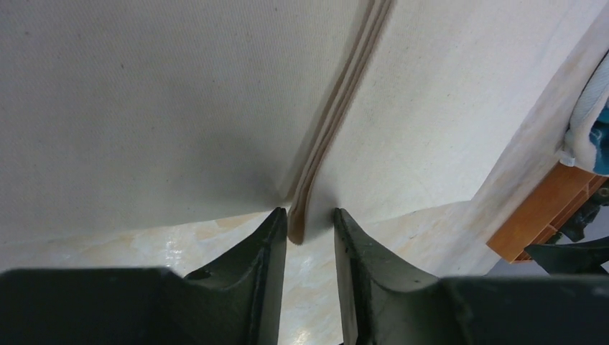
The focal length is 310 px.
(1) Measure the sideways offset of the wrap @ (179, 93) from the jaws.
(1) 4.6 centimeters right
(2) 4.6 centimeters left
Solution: (2) 4.6 centimeters left
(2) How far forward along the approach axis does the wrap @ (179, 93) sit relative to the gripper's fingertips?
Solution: 1.1 centimeters.
